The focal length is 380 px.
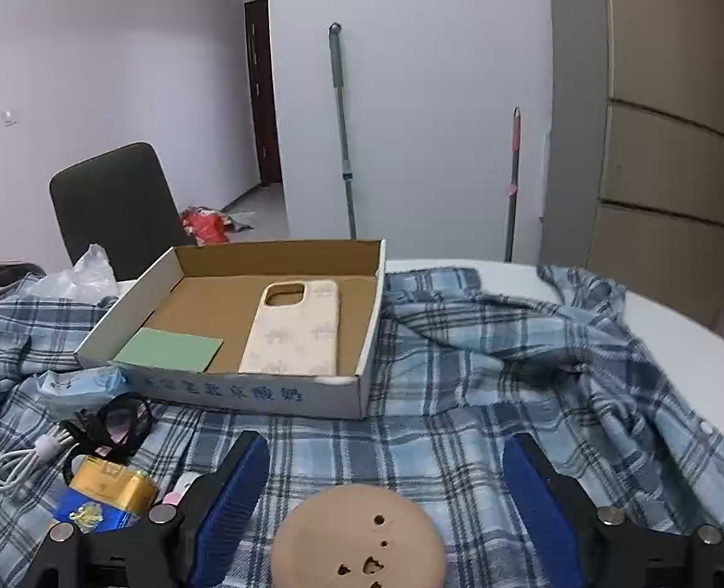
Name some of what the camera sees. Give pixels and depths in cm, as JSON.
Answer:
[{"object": "tan round soft disc", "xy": [357, 562], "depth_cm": 13.7}, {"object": "blue plaid shirt", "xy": [509, 369], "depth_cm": 25.1}]

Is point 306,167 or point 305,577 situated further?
point 306,167

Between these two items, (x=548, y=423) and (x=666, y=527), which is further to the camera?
(x=548, y=423)

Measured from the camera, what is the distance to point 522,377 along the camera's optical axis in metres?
0.25

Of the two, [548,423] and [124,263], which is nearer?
[548,423]

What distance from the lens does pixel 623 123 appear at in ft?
2.15

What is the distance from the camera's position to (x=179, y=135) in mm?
2508

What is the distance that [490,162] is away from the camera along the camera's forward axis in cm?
121.8

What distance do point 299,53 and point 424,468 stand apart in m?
1.33

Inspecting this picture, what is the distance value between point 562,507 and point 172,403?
265 millimetres

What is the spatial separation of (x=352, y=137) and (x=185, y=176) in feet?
6.52

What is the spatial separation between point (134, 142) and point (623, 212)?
2.57 m

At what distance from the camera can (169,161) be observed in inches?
95.59

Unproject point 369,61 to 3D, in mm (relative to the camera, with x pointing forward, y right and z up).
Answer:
(1108, 16, 777)

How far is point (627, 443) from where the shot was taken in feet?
0.48

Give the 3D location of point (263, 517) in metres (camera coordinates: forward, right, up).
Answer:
(0.174, -0.054, -0.117)

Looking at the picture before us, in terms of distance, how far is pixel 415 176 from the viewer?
1281 mm

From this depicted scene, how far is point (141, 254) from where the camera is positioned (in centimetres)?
100.8
